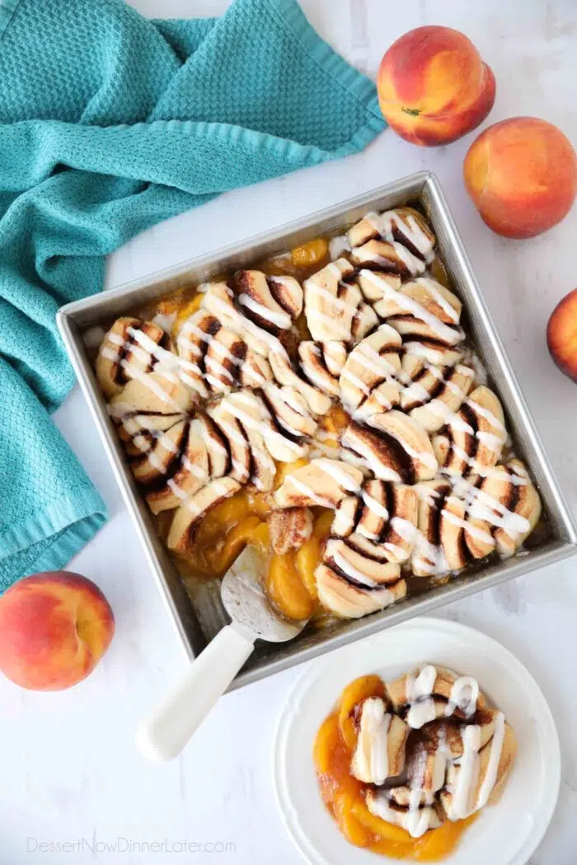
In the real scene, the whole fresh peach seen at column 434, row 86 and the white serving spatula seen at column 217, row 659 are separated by 37.6 cm, point to point.
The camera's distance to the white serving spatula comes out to 69.7 cm.
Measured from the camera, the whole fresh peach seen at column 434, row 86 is 75.6 cm away.
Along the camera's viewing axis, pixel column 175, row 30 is 82.1 cm out.
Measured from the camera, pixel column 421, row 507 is 73.6 cm away.
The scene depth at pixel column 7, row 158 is 80.8 cm.
